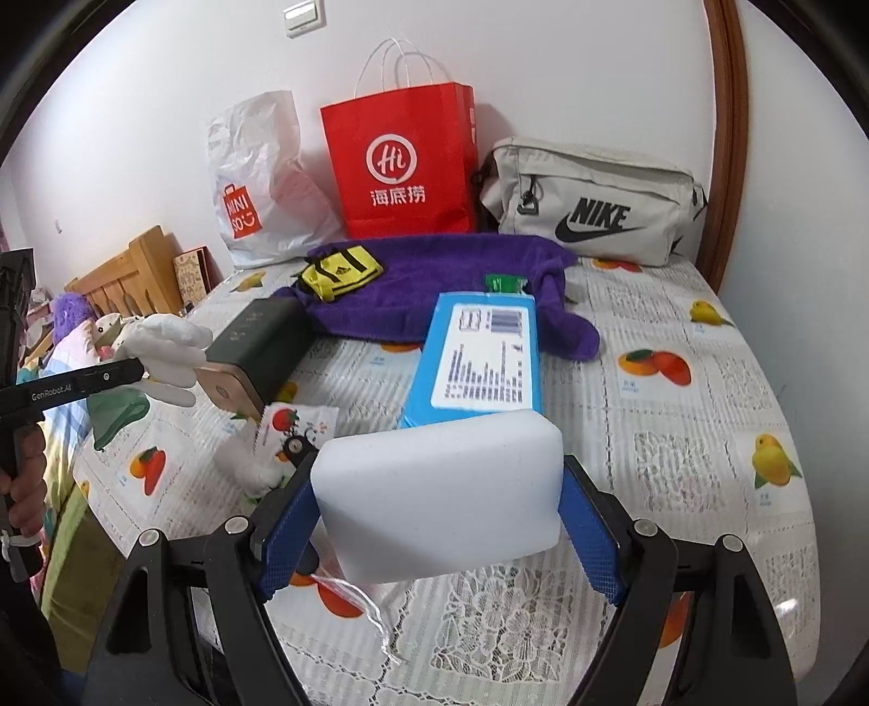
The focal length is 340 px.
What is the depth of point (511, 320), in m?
0.266
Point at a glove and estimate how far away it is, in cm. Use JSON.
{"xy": [167, 344], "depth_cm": 19.1}
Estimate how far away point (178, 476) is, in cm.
23.8
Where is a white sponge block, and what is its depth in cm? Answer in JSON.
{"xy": [466, 493], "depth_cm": 9.7}
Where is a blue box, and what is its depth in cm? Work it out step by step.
Position in the image: (481, 359)
Edge pixels: (420, 360), (538, 353)
Span in the image = √((538 - 420)² + (360 - 353)²) = 118 px
Physical span ≈ 8.6 cm
Depth = focal length · physical span / span in the image = 340 · 8.6 / 118 = 24.8 cm
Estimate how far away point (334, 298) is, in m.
0.422
